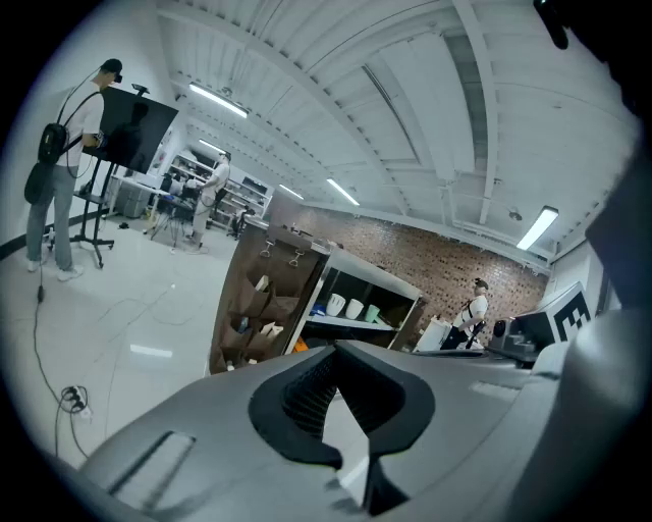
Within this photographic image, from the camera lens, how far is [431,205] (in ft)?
8.661

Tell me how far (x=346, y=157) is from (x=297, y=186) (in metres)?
2.328

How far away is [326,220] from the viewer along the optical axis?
5028mm

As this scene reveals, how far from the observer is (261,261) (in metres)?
0.473

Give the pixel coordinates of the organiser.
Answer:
(255, 306)

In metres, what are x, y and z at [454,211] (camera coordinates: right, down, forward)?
(2.201, -0.878, 2.153)

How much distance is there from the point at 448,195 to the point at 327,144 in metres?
2.266

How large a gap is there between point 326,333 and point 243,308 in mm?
706

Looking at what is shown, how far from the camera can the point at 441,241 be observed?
2.841m

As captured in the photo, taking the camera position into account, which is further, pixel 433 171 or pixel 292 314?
pixel 433 171

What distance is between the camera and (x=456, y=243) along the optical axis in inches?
103.59

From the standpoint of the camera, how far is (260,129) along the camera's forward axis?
103.11 inches

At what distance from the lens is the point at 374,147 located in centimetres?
202.8

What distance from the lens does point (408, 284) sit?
2.697ft

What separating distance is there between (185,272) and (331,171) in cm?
358.3

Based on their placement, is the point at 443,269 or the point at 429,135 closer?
the point at 429,135

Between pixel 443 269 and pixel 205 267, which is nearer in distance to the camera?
pixel 205 267

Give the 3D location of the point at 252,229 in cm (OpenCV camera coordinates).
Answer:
(-23.8, -10.1, 45.0)
